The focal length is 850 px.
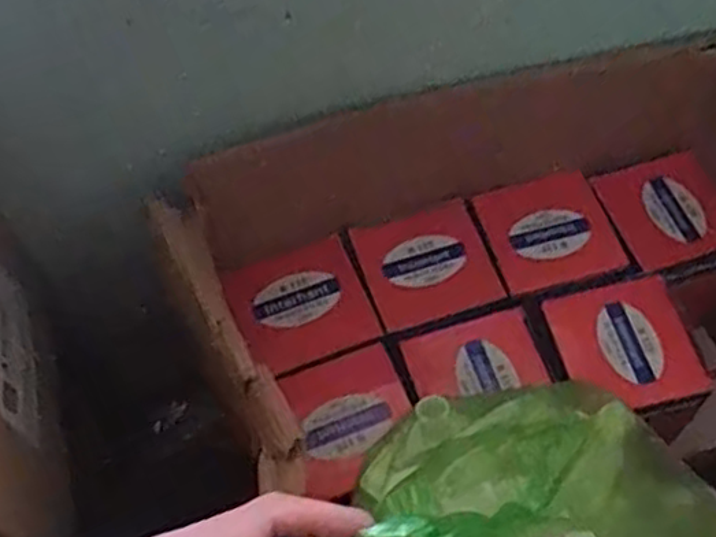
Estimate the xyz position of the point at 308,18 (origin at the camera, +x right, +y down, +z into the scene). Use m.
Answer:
(-0.036, -0.184, 0.629)

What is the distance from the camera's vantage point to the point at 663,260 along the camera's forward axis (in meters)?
0.80

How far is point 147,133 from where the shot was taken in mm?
666

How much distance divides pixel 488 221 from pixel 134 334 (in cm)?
34.4

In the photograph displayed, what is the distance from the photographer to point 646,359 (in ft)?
2.43

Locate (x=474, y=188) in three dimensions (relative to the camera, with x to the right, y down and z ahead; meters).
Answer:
(0.113, -0.078, 0.822)

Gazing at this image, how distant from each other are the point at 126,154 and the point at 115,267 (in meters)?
0.09

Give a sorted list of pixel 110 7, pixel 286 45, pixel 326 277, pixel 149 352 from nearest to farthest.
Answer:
pixel 110 7 < pixel 286 45 < pixel 149 352 < pixel 326 277

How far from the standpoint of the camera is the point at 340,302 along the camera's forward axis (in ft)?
2.59

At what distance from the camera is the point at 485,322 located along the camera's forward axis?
775 mm

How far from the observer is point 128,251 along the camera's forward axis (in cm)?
70.0

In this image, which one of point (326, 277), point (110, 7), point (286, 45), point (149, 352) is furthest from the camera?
point (326, 277)

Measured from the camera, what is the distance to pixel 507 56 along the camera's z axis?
708 mm

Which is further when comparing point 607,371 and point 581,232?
point 581,232

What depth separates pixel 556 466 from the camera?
530mm

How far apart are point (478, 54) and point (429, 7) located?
0.235 feet

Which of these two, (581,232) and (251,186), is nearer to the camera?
(251,186)

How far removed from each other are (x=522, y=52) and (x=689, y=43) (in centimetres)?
15.3

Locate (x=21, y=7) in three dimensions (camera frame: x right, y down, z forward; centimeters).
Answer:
(-22.0, -17.1, 56.4)

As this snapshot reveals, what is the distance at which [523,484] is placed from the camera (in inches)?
19.99

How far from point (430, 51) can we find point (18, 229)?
1.158 ft

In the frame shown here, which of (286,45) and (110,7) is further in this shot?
(286,45)

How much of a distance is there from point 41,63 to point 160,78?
0.269 ft
